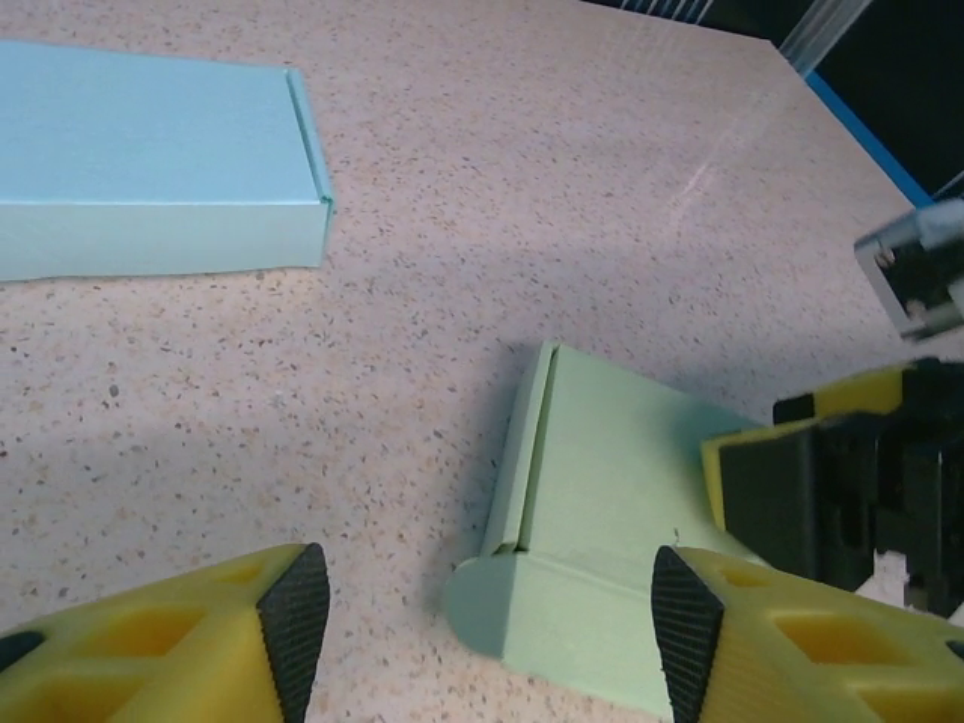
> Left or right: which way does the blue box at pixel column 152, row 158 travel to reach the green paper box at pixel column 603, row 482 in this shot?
Right
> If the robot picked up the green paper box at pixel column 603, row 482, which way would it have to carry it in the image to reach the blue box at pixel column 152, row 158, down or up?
Up
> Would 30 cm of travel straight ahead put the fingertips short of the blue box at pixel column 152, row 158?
Nope
